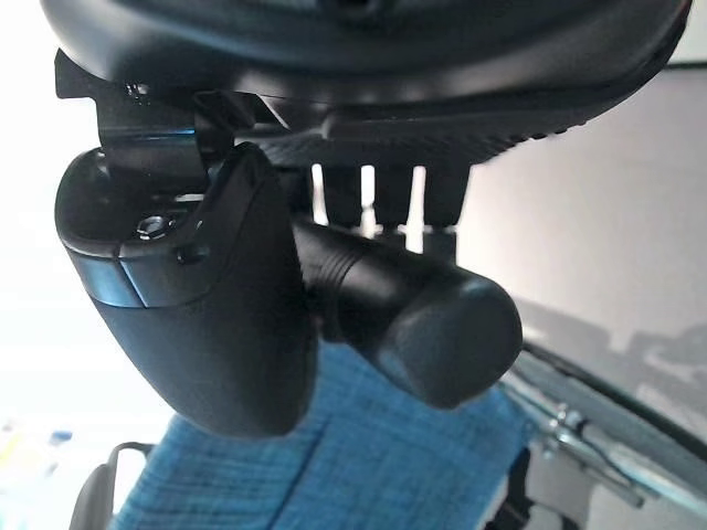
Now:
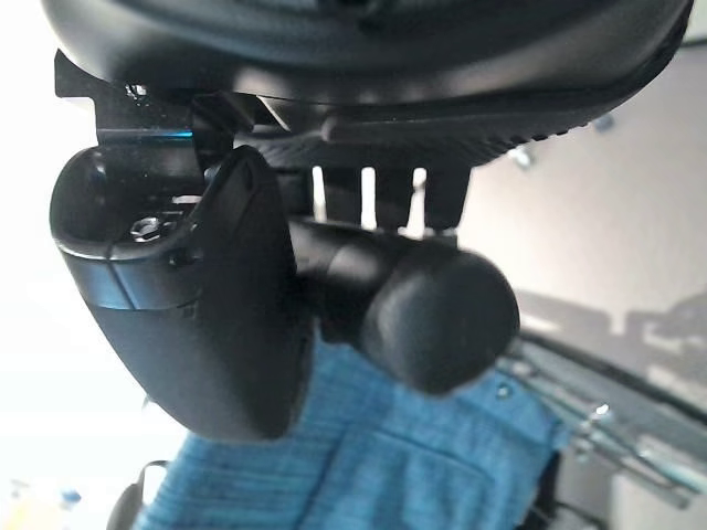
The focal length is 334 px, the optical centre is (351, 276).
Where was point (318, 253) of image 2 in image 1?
moved
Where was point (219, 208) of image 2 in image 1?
on the gripper
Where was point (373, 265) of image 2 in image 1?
moved
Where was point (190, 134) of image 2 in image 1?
on the gripper
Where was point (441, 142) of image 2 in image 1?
on the gripper
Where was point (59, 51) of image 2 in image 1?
on the gripper
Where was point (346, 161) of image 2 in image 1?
on the gripper
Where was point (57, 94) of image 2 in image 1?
on the gripper
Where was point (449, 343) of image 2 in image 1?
on the gripper
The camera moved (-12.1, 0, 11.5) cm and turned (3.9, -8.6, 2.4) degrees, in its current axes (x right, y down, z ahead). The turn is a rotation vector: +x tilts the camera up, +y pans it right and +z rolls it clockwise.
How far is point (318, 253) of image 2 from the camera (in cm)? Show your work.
In image 1: it moved, so can't triangulate
Depth by eye ≈ 9.0 cm
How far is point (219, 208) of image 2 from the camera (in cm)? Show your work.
In image 1: it moves with the camera, so can't triangulate
Depth by eye ≈ 5.5 cm
